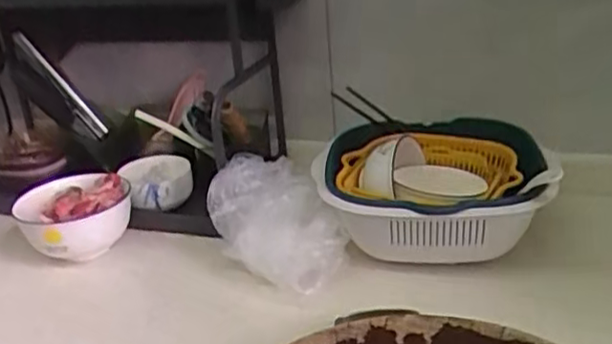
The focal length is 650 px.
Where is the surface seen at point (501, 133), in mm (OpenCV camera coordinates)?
(254, -50, 850)

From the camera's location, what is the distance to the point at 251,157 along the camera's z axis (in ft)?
2.628

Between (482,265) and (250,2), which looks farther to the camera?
(250,2)

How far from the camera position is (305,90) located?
99.7 cm

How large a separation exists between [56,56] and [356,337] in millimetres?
664

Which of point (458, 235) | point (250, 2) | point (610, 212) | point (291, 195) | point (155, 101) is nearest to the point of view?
point (458, 235)

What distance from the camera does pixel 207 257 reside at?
0.830m

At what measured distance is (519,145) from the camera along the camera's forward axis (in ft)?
2.771

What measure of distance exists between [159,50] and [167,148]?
18.8 centimetres

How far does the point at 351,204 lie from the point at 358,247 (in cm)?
9.0

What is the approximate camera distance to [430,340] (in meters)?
0.598

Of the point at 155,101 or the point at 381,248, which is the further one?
the point at 155,101

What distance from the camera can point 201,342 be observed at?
0.684 meters

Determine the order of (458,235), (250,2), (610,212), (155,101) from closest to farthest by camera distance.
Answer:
(458,235)
(250,2)
(610,212)
(155,101)

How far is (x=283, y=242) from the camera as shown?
0.740 m

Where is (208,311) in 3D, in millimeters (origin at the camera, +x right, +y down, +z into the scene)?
(-110, 157, 738)

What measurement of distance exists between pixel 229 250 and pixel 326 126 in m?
0.282

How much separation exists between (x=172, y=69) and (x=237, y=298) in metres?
0.456

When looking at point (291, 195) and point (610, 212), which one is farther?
point (610, 212)

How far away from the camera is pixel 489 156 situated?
0.817 m

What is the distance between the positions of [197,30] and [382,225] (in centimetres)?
39.3

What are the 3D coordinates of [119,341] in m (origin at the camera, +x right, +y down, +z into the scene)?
(-0.204, 0.185, 0.713)

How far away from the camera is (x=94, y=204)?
2.673ft
